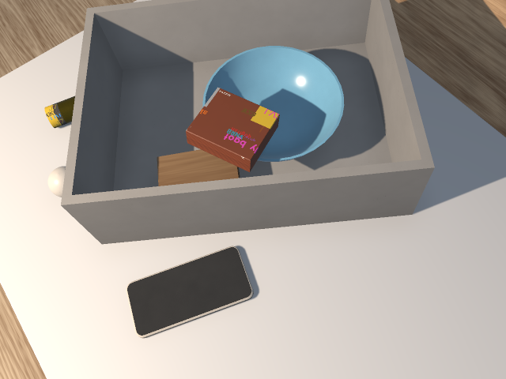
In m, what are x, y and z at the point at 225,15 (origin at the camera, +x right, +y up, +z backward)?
(-0.038, 0.243, -0.678)

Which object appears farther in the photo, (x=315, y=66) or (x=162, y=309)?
(x=315, y=66)

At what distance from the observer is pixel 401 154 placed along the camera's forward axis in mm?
592

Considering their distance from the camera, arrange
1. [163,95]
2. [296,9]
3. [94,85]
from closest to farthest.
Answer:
[94,85]
[296,9]
[163,95]

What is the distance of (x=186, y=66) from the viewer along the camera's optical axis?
75.4cm

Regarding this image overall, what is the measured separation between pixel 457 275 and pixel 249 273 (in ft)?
0.807

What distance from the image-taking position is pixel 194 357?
1.829 ft

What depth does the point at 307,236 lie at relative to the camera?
0.611 meters

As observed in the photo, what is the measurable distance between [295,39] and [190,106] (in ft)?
0.614

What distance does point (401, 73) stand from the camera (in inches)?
22.20

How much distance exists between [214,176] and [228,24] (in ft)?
0.764

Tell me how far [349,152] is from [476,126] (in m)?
0.176

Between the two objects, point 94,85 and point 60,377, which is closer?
point 60,377

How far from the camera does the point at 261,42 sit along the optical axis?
72.7cm

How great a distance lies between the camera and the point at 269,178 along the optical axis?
51.7 cm

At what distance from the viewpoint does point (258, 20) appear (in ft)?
2.265

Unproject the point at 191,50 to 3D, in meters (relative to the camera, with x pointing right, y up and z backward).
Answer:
(-0.093, 0.210, -0.734)
